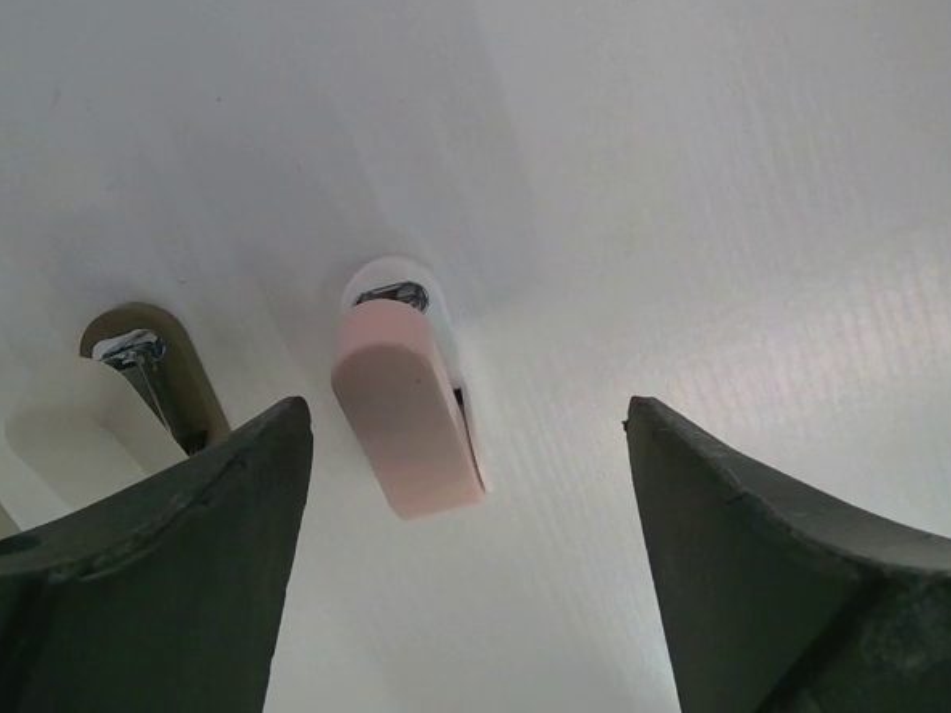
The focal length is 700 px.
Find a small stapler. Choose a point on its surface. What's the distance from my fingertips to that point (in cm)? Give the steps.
Where the fingertips would meet: at (468, 414), depth: about 14.9 cm
Small stapler: at (407, 405), depth: about 15.1 cm
Forward = object depth - fingertip depth = 15.1 - 14.9 = 0.2 cm
Right of the fingertips: about -1.3 cm
Down from the fingertips: about -0.2 cm
Total distance = sqrt(forward^2 + right^2 + down^2) = sqrt(0.2^2 + (-1.3)^2 + (-0.2)^2) = 1.3 cm
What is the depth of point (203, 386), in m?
0.188
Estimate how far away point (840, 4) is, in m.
0.170
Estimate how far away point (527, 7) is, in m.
0.168
